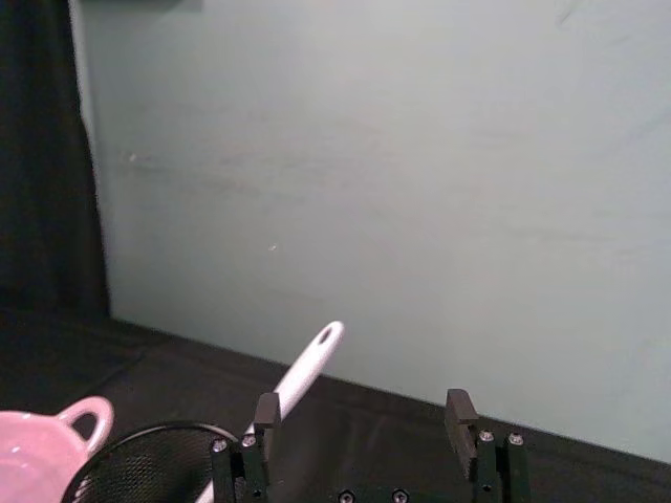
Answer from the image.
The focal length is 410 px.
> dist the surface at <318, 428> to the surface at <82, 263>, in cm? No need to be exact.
72 cm.
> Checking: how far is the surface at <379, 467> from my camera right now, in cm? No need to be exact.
36 cm.
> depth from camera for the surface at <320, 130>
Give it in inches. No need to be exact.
28 in.
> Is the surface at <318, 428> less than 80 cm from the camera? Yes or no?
Yes.
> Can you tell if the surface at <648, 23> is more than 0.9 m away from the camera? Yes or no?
No.
